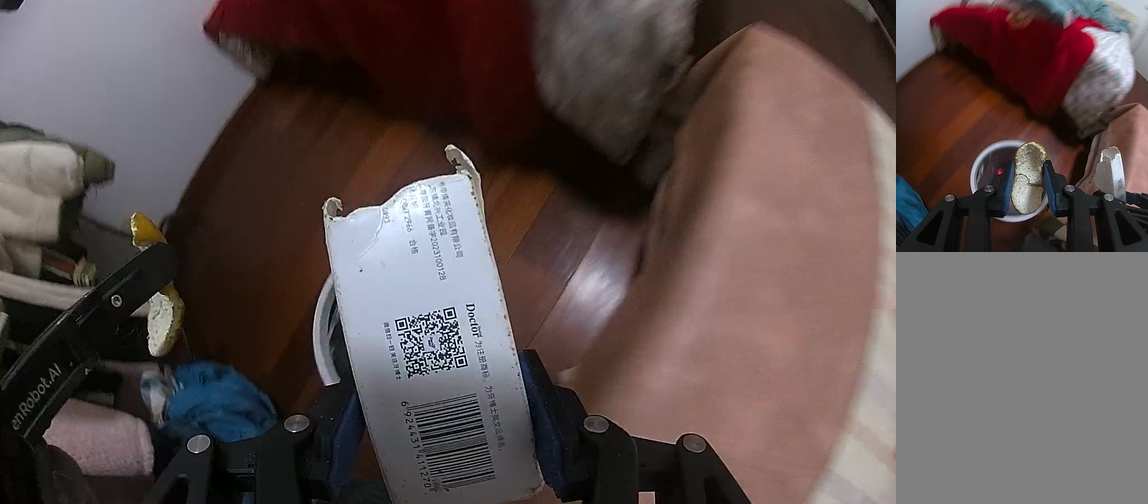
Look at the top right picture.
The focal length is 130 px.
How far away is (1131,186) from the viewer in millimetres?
209

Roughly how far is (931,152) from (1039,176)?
2.404 ft

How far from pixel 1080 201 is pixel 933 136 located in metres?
0.819

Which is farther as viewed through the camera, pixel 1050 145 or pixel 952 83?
pixel 952 83

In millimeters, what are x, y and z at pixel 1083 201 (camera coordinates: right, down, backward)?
(35, 44, -61)

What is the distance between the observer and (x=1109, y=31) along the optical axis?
0.835 m

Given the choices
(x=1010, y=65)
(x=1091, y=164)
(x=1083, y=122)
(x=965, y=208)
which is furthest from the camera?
(x=1010, y=65)

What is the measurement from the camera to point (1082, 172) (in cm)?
64.4

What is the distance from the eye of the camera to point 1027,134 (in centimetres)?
72.4

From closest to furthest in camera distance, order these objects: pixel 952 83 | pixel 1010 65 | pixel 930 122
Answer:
pixel 1010 65, pixel 930 122, pixel 952 83

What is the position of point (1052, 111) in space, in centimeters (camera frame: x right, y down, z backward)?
(16.0, -7.5, -66.3)

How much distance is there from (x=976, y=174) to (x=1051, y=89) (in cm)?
44.8

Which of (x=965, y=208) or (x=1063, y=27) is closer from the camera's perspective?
(x=965, y=208)

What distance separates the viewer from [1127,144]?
11.77 inches

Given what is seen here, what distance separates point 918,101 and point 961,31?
60.4 cm

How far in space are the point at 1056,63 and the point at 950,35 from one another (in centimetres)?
93.9

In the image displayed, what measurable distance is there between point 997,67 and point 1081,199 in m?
0.756

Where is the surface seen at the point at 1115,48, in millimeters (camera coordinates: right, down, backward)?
(495, -423, -476)

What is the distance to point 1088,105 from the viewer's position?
486 millimetres

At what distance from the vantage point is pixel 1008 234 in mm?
463

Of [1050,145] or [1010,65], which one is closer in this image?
[1010,65]

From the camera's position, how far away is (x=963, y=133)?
2.256 ft

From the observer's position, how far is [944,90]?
820 mm
